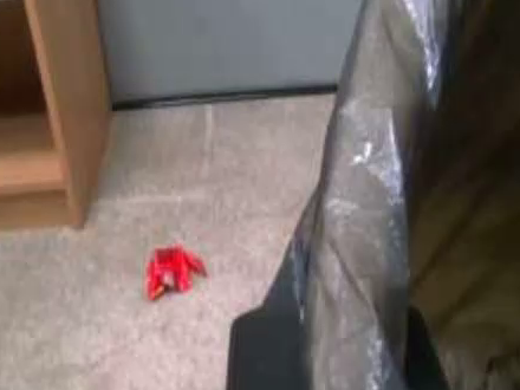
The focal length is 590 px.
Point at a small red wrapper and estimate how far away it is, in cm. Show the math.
Position in the image: (174, 270)
Endpoints: (145, 277), (202, 261)
Size in the image = √((202 - 145)² + (277 - 261)²) = 59 px
Real size ≈ 8.5 cm
Depth = focal length · real size / size in the image = 590 · 8.5 / 59 = 85.0 cm
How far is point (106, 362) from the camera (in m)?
0.754
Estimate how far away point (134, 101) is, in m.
1.205
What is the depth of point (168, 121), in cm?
116.8
